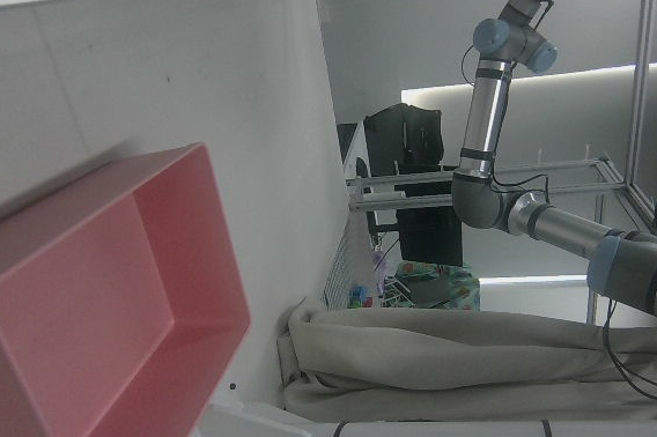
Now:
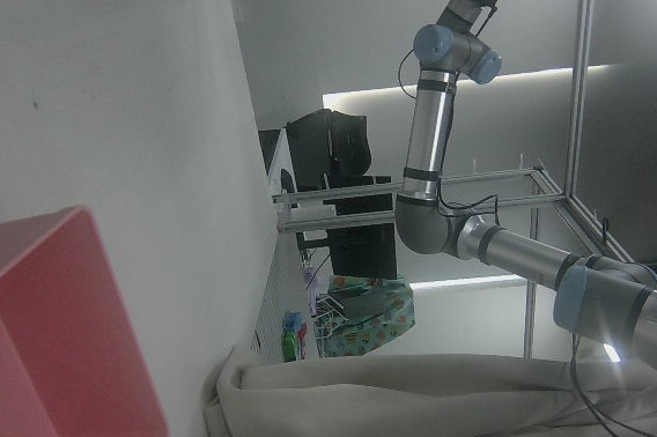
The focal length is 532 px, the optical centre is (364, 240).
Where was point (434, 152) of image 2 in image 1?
[489, 133]
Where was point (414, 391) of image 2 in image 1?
[456, 340]
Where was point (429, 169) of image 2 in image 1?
[484, 149]
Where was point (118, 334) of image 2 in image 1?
[220, 240]
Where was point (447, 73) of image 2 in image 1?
[503, 62]
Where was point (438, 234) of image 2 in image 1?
[491, 209]
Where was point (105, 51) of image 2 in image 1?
[215, 41]
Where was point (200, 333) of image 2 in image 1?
[277, 277]
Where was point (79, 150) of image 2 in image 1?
[194, 116]
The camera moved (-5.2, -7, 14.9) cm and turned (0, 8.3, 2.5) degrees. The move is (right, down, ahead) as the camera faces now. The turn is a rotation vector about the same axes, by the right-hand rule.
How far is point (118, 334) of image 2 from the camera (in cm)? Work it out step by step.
Match in image 1: (220, 240)
Lens distortion: small
Without the rotation = (220, 240) rotated by (0, -8.3, -2.5) degrees = (133, 248)
Disparity in y = 248 - 334 = -86 px
Pixels from centre = 248 - 240 = 8 px
Depth = (focal length * move down - pixels from centre * move ahead) / disparity = (532 * (-7) - 8 * 14.9) / (-86) = (-3724 - 119.2) / (-86) = -3843.2 / (-86) = 44.7 cm
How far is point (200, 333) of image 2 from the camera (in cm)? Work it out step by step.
Match in image 1: (277, 277)
Lens distortion: small
Without the rotation = (277, 277) rotated by (0, -8.3, -2.5) degrees = (197, 284)
Disparity in y = 284 - 333 = -49 px
Pixels from centre = 284 - 240 = 44 px
Depth = (focal length * move down - pixels from centre * move ahead) / disparity = (532 * (-7) - 44 * 14.9) / (-49) = (-3724 - 655.6) / (-49) = -4379.6 / (-49) = 89.4 cm
